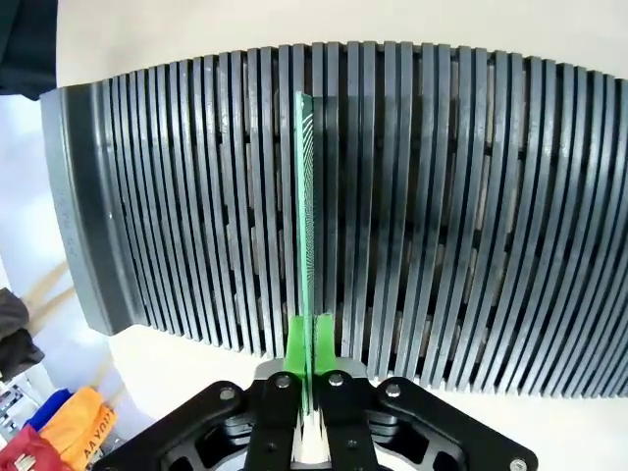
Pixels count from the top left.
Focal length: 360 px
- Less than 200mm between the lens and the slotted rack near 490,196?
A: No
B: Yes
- B
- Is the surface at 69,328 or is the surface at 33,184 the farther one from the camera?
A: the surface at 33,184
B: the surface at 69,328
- B
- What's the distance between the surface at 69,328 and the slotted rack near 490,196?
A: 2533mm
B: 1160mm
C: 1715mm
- A
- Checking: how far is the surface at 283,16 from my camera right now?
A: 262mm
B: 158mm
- B
